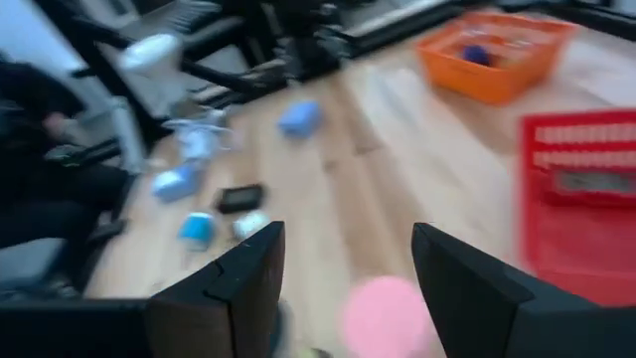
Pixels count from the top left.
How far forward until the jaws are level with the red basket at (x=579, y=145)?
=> 16.7 cm
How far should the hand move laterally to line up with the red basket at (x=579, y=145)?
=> 20.9 cm to the right
